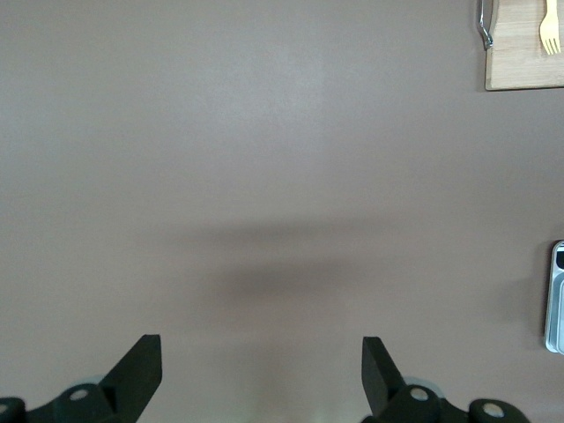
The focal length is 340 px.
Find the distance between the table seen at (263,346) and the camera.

610 mm

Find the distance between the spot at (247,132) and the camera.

536 mm

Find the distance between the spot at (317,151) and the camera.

542 mm

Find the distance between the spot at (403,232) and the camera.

569 mm

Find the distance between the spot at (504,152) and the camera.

544 mm

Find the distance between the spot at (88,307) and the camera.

595 mm

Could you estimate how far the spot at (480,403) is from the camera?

99 mm

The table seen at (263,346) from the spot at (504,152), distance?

521 mm

